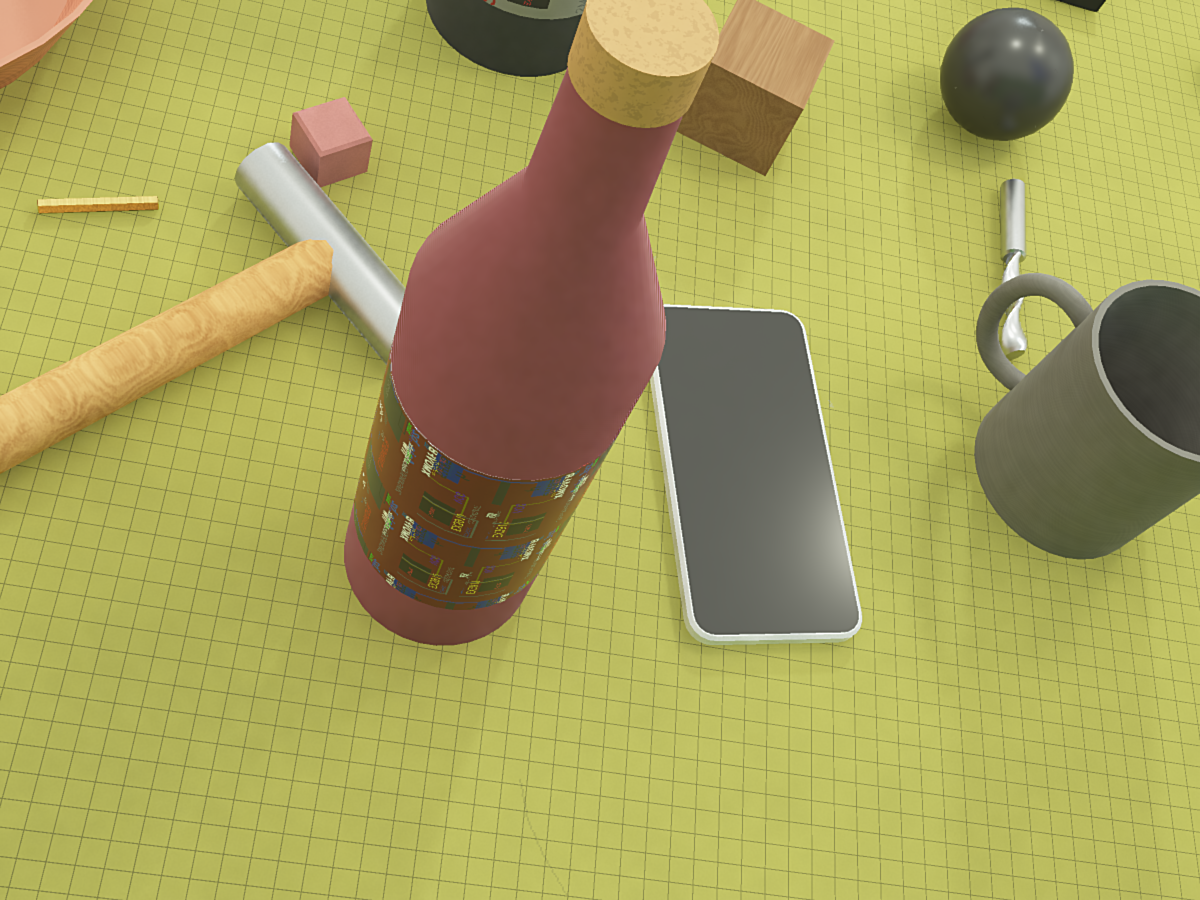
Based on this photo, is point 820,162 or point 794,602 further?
point 820,162

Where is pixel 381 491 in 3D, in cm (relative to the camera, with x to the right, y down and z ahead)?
(-7.2, 1.4, 46.6)

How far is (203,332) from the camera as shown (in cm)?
55.4

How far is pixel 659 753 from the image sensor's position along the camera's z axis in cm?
54.8

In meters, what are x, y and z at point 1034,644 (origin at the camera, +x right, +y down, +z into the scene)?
(0.190, 0.085, 0.614)

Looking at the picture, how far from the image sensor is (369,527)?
0.494m

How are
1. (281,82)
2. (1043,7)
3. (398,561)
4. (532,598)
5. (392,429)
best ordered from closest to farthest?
(392,429) < (398,561) < (532,598) < (281,82) < (1043,7)

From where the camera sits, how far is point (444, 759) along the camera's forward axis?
52.6 centimetres

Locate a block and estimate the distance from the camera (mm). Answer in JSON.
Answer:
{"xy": [755, 85], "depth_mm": 654}

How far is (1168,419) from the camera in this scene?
64.5 cm

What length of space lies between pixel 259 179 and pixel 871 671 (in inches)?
13.01

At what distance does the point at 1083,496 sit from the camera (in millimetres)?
597

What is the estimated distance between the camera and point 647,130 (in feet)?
1.033

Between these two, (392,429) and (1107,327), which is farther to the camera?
(1107,327)

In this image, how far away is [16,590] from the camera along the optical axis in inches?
20.23

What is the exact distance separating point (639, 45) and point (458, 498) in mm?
174

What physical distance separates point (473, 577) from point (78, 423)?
0.559ft

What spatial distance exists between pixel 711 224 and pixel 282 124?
205mm
